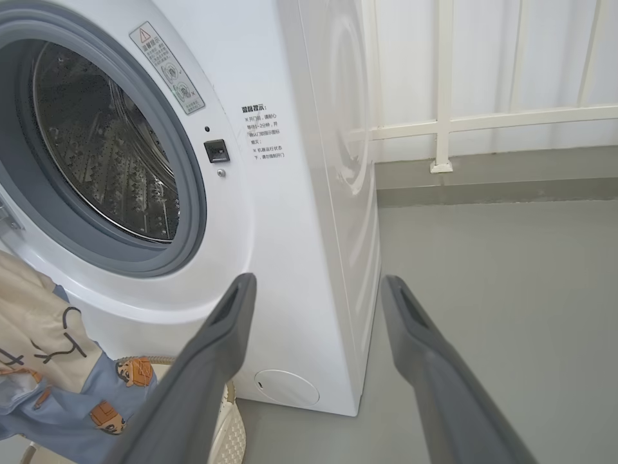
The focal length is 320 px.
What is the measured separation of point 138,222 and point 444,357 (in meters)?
0.572

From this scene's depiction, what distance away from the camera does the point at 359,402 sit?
510 millimetres

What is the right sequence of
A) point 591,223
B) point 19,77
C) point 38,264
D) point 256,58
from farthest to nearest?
point 591,223
point 38,264
point 19,77
point 256,58

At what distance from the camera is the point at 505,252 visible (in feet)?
2.499

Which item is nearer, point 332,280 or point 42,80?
point 332,280

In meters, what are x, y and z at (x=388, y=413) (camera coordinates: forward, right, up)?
(0.514, 0.129, -0.294)

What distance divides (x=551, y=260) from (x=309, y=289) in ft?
2.113

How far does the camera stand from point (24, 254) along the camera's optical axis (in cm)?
49.6

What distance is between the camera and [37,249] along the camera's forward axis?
50.0 centimetres

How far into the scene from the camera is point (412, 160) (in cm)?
113.9

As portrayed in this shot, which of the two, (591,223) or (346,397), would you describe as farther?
(591,223)

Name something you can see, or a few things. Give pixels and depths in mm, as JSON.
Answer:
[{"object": "white railing", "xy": [444, 122], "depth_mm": 962}]

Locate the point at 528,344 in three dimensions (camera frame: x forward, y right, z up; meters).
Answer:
(0.558, 0.390, -0.200)

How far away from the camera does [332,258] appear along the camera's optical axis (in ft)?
1.169

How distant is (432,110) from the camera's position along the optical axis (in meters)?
0.963

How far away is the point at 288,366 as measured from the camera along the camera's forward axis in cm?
47.3

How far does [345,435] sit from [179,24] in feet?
1.874

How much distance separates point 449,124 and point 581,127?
41.5 centimetres
